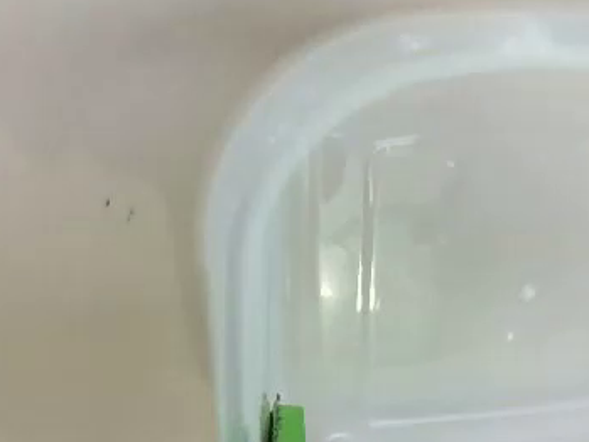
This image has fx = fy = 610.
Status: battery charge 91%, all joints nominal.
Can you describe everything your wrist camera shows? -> A pale, translucent container with a rounded corner fills the right side of the view, with bright reflections on its inside. It sits on a plain beige surface that has a couple of tiny dark specks on the left. A bright green piece pokes in at the bottom edge, and the picture is rather blurry.
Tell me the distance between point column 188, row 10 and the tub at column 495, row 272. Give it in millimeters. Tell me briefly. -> distance from point column 188, row 10 to the tub at column 495, row 272 is roughly 133 mm
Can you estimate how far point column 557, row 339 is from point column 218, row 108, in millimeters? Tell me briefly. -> The distance of point column 218, row 108 from point column 557, row 339 is about 151 mm.
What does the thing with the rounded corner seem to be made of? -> It looks like translucent plastic.
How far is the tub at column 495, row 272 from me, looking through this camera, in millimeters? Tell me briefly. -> Looking through the camera, the tub at column 495, row 272 is about 207 mm away.
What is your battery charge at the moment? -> 91%
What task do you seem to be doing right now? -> I can't tell for certain, but my gripper seems to be reaching toward or handling something at a container.
